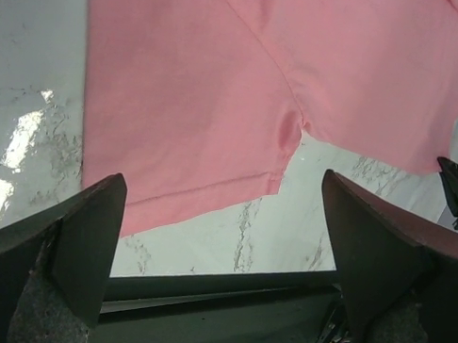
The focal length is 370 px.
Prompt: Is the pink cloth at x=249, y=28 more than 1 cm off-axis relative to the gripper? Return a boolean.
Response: True

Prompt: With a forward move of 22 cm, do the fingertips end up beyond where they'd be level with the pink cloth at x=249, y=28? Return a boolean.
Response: True

